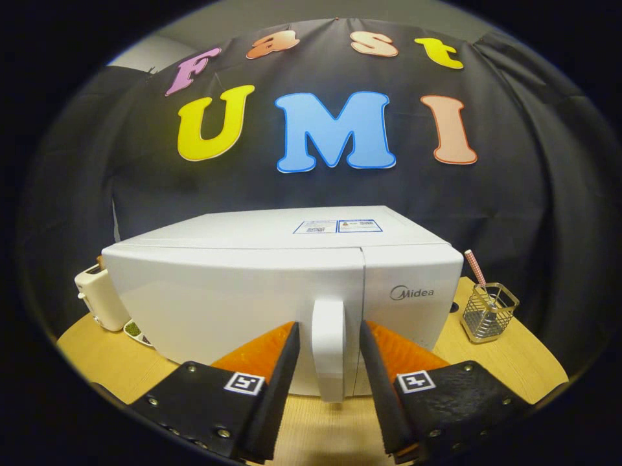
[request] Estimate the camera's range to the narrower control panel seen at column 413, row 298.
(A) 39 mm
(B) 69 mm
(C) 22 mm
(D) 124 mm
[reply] (D) 124 mm
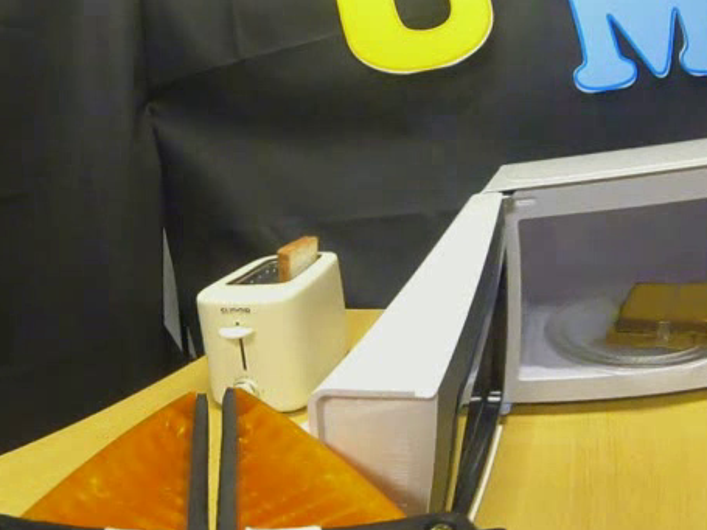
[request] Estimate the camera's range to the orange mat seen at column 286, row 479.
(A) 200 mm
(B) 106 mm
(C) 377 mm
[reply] (B) 106 mm
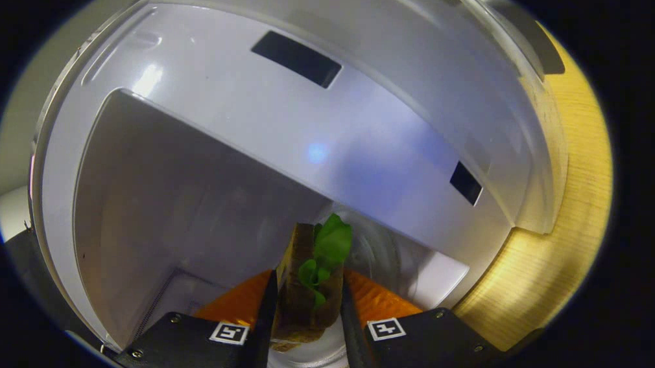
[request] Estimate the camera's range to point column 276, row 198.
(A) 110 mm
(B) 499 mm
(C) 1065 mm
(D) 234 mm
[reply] (D) 234 mm
